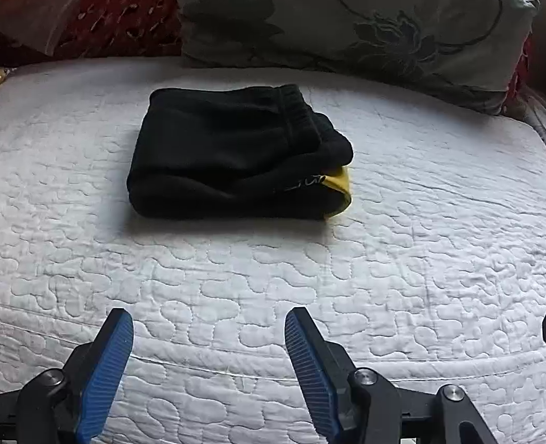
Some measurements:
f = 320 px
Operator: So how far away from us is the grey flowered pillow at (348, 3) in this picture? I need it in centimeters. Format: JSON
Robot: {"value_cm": 39.2}
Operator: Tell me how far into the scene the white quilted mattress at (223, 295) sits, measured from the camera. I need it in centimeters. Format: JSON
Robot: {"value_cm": 21.8}
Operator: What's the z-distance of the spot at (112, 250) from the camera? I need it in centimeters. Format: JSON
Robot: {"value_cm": 22.3}
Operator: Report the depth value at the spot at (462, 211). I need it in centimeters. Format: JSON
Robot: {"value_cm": 30.7}
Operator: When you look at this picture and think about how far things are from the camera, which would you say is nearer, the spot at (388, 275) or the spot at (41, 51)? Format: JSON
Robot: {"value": "spot at (388, 275)"}
